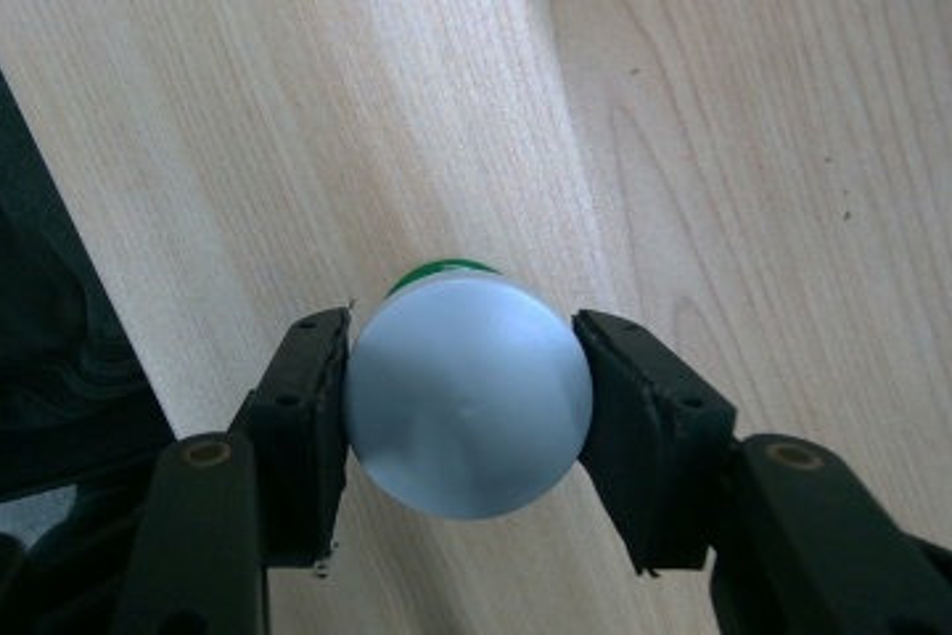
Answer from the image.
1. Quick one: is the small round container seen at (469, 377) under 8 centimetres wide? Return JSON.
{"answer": true}
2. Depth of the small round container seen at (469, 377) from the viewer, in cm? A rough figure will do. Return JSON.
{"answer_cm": 8}
